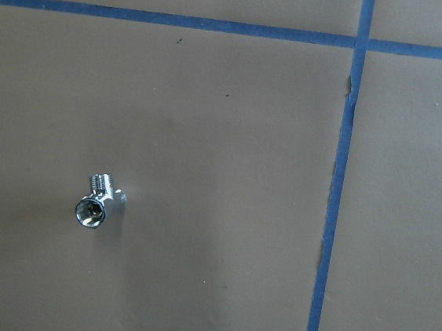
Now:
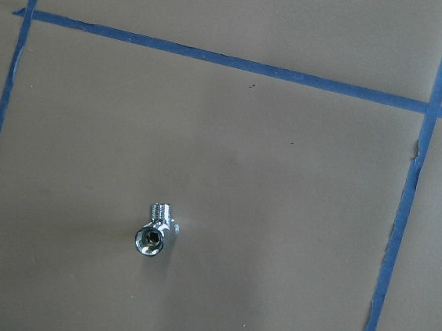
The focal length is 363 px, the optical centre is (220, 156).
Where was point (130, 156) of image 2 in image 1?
[64, 130]
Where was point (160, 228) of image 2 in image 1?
[102, 199]
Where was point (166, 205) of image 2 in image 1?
[105, 175]
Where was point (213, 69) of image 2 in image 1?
[136, 28]
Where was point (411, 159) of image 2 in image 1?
[345, 96]
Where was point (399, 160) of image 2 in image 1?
[334, 98]
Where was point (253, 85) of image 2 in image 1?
[180, 39]
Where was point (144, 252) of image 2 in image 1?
[85, 224]
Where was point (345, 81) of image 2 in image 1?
[272, 24]
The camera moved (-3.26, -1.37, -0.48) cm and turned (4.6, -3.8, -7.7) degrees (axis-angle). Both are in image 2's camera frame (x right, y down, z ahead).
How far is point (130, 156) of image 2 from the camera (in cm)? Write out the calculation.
Match in image 1: (64, 130)
Lens distortion: small
With the camera's turn undone = (64, 130) rotated by (-4.6, 3.8, 7.7) degrees = (95, 141)
Disparity in x = 95 - 130 = -35 px
Pixels from centre = 95 - 220 = -125 px
Depth = (focal length * move right - pixels from centre * move ahead) / disparity = (363 * (-3.26) - (-125) * (-0.48)) / (-35) = (-1183.38 - 60) / (-35) = -1243.38 / (-35) = 35.5 cm
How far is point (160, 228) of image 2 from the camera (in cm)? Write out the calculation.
Match in image 1: (102, 199)
Lens distortion: small
With the camera's turn undone = (102, 199) rotated by (-4.6, 3.8, 7.7) degrees = (120, 213)
Disparity in x = 120 - 160 = -40 px
Pixels from centre = 120 - 220 = -100 px
Depth = (focal length * move right - pixels from centre * move ahead) / disparity = (363 * (-3.26) - (-100) * (-0.48)) / (-40) = (-1183.38 - 48) / (-40) = -1231.38 / (-40) = 30.8 cm
